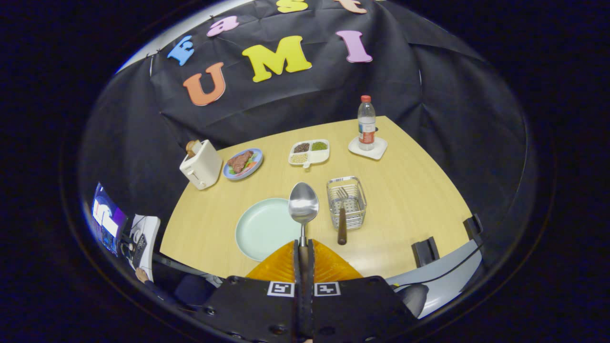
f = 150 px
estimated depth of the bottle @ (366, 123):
45.0 centimetres.
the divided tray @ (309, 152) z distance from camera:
58.4 centimetres.
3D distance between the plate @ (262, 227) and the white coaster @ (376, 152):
46.5 centimetres.
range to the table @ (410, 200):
34.1 centimetres.
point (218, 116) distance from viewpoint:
78.2 centimetres.
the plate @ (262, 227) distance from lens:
37.2 centimetres.
